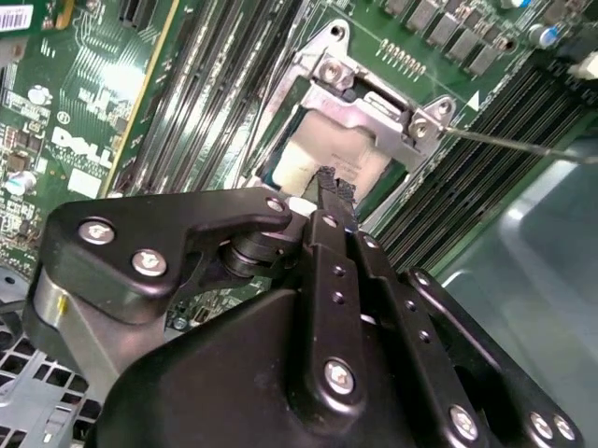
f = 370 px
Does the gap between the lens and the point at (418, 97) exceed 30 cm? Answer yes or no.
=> no
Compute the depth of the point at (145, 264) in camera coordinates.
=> 7.0 cm
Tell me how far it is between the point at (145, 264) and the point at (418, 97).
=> 13.2 cm
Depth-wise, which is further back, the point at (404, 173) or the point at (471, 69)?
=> the point at (404, 173)
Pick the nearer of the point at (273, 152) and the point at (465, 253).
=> the point at (273, 152)
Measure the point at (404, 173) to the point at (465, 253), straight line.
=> 6.4 cm
